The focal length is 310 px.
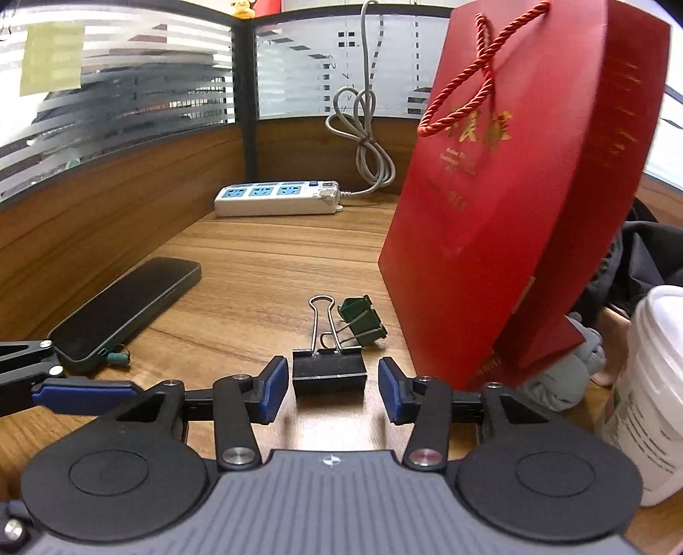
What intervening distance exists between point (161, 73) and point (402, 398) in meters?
0.474

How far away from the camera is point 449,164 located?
0.619ft

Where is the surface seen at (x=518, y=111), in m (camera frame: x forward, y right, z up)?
(0.115, 0.089, 0.082)

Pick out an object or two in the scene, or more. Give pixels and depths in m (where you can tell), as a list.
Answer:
- red gift bag (512, 205): 0.120 m
- black phone (128, 312): 0.239 m
- black binder clip (328, 372): 0.181 m
- white power strip (278, 199): 0.454 m
- white tub (649, 384)
- small green binder clip (363, 322): 0.220 m

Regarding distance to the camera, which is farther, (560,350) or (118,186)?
(118,186)

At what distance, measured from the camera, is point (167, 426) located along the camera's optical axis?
6.4 centimetres

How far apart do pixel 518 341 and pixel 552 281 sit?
3.6 centimetres

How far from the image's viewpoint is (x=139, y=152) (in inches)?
12.45

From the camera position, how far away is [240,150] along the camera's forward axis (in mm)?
549

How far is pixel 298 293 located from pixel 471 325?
0.174 meters

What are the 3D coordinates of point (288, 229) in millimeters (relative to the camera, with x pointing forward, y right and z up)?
(417, -57, 75)

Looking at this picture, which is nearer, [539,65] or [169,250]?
[539,65]

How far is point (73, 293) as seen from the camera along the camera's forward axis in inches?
10.01

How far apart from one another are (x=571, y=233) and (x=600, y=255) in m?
0.020

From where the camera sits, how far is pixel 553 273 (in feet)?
0.390

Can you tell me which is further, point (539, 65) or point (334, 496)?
point (539, 65)

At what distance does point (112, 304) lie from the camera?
24.9 cm

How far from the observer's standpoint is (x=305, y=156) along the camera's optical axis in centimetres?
55.9
